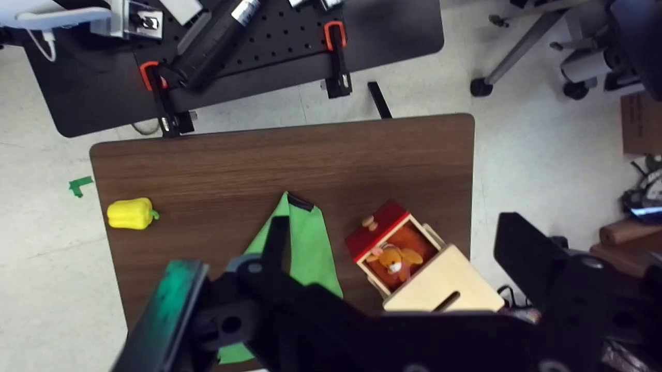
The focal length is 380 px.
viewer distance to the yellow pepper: 57.8 centimeters
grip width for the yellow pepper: 4.9 centimeters
